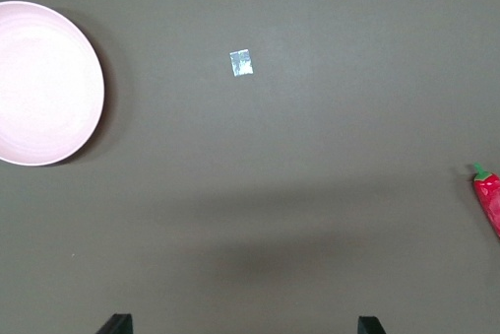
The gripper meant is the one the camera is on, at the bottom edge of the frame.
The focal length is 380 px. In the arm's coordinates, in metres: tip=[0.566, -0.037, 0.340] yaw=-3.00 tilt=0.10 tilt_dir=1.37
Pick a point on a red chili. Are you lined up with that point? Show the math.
Red chili: at (487, 184)
Where the gripper would land: (272, 178)
Offset right in the image ≈ 0.273 m
Offset up in the image ≈ -0.007 m
Image right, in the arm's axes = (cos(yaw), sin(yaw)) = (cos(-3.00), sin(-3.00)) = (-0.990, -0.141)
Image up, in the arm's axes = (-sin(yaw), cos(yaw)) = (0.141, -0.990)
Move = offset right × image right + offset up × image up = 0.273 × (-0.990, -0.141) + (-0.007) × (0.141, -0.990) = (-0.271, -0.032) m
New position = tip + move = (0.566, -0.037) + (-0.271, -0.032) = (0.295, -0.069) m
Length of the move = √((-0.271)² + (-0.032)²) = 0.273 m
Lined up (within 0.02 m)? 0.273 ≥ 0.02, so no
